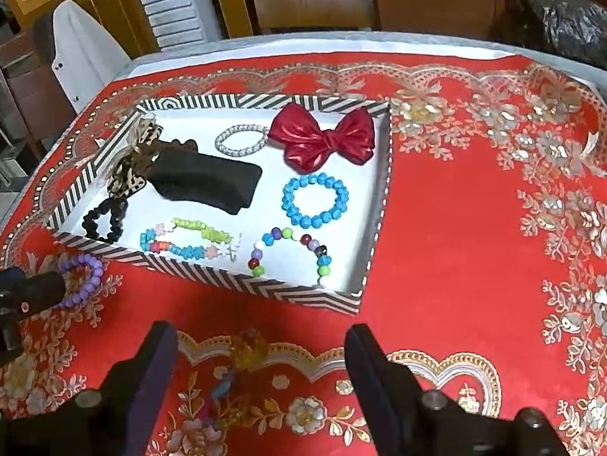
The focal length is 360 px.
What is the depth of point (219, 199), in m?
0.336
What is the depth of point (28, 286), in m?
0.150
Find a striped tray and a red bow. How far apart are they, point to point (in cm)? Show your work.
Striped tray: pixel (288, 295), depth ≈ 25.8 cm
Red bow: pixel (294, 127), depth ≈ 35.1 cm
Offset across the image ≈ 15.6 cm
Depth offset = 35.1 − 25.8 = 9.3 cm
Straight-line distance = √(offset across the image² + depth offset²) = √(15.6² + 9.3²) = 18.2 cm
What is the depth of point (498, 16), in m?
0.651
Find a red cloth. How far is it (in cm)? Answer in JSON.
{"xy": [529, 277], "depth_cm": 23.4}
